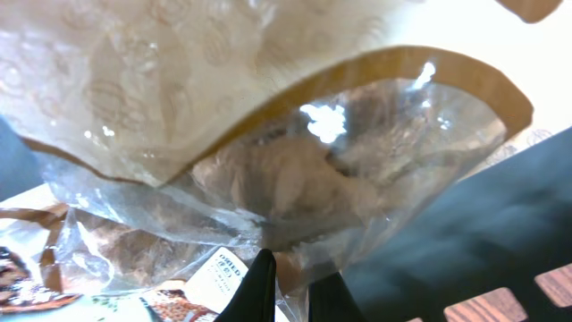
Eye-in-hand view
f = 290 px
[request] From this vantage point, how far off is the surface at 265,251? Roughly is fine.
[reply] 89 mm.
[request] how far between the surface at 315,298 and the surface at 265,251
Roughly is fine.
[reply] Somewhere around 28 mm.
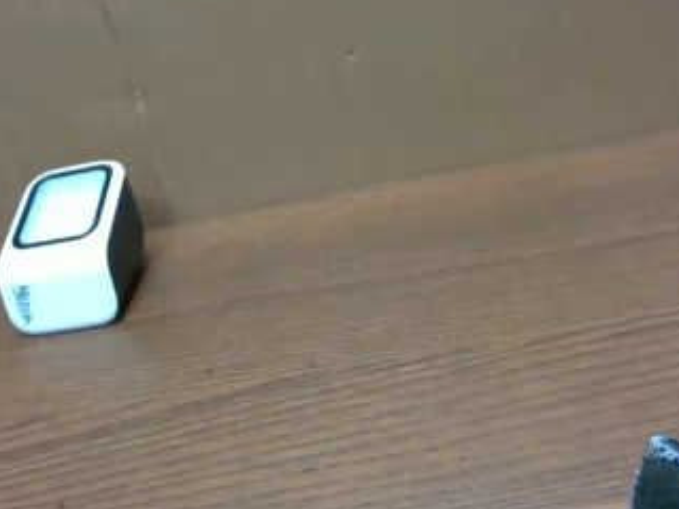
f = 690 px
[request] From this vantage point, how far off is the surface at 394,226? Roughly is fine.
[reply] 560 mm.
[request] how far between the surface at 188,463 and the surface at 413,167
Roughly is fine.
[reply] Somewhere around 359 mm.
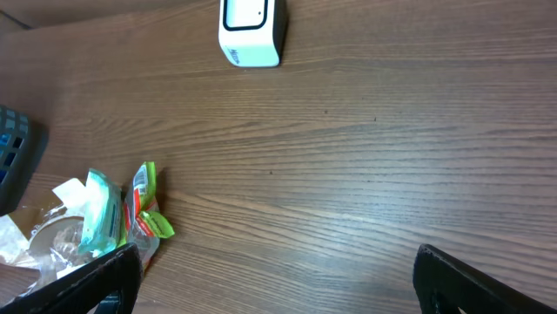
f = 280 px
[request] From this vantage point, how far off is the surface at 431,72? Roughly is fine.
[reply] 366 mm.
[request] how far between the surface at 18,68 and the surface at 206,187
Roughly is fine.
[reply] Somewhere around 688 mm.
